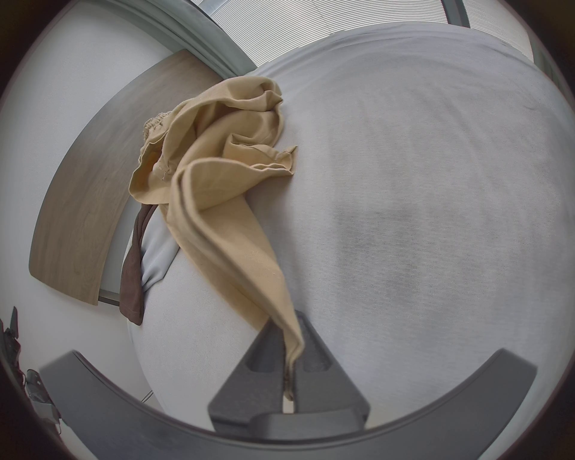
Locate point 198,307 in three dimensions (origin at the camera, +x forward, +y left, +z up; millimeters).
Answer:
(129, 86, -74)

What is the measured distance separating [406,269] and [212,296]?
0.145 meters

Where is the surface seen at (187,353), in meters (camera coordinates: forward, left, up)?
(0.112, 0.098, -0.122)

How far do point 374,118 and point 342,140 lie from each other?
0.037 m

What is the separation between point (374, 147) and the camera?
0.308 ft

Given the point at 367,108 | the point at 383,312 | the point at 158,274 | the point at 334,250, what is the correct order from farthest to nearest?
1. the point at 158,274
2. the point at 367,108
3. the point at 334,250
4. the point at 383,312

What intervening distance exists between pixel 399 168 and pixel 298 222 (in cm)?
7.3

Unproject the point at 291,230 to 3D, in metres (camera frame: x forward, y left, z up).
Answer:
(0.105, -0.003, 0.000)

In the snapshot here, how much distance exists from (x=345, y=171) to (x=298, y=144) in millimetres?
64

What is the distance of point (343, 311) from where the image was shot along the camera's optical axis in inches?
2.79

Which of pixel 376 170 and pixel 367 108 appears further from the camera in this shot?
pixel 367 108

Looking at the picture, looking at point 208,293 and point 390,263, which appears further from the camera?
point 208,293

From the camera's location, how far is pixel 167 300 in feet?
0.544

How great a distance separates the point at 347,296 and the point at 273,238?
0.205ft

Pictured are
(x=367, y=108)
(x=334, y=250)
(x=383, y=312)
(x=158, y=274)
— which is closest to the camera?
(x=383, y=312)

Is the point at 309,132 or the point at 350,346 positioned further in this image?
the point at 309,132

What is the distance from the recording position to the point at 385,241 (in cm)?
7.1

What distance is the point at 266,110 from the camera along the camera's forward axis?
144 millimetres

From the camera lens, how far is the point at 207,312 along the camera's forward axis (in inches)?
4.72

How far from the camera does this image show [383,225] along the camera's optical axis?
7.3 centimetres

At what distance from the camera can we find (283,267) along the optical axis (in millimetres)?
97

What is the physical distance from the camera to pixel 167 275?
0.624 ft

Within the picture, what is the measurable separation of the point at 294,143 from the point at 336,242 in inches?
4.33
